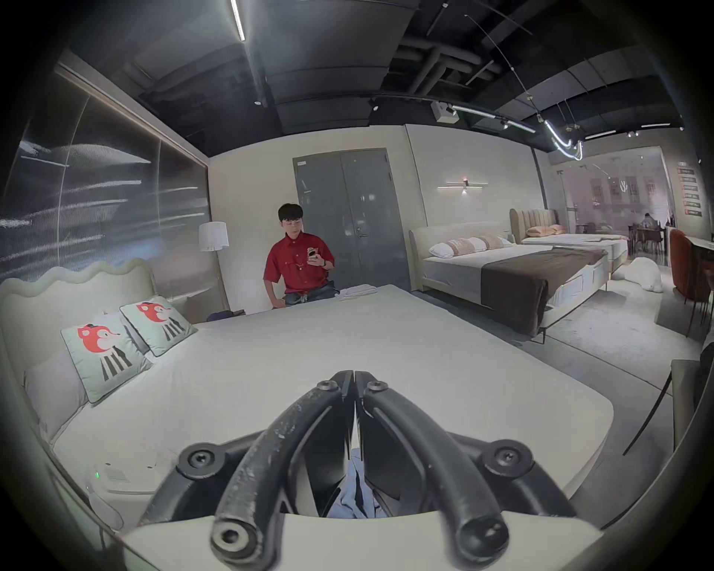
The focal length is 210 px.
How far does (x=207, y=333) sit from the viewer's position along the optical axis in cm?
109.5

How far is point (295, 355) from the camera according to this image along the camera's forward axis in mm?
684

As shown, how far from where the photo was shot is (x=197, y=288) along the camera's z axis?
204.7 cm

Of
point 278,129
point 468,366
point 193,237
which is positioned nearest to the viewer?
point 468,366

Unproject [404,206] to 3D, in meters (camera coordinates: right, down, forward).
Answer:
(0.737, -1.212, 3.048)

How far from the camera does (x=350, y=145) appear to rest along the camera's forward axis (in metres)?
2.786

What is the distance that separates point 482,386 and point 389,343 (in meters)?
0.341

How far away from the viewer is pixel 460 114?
9.453 ft

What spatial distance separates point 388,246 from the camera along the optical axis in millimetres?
3110

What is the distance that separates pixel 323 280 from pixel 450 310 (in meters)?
1.438

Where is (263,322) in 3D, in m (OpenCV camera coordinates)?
(-0.549, 0.216, 1.157)

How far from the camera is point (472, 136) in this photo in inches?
117.60

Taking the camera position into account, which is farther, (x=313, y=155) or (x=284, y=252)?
(x=313, y=155)

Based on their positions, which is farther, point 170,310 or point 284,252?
point 284,252

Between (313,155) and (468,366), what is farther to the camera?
(313,155)

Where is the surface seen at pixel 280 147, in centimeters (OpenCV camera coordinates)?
(-114.9, -209.9, 263.1)

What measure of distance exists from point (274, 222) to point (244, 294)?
1128 millimetres

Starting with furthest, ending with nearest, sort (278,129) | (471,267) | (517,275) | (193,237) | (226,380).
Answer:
(278,129) > (193,237) > (471,267) > (517,275) > (226,380)

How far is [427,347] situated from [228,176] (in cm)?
346.6

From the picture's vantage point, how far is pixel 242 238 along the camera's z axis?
2.730 m

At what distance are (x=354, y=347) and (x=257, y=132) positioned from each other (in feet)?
11.684

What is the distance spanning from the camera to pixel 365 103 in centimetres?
215.4

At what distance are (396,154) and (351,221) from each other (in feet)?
4.462
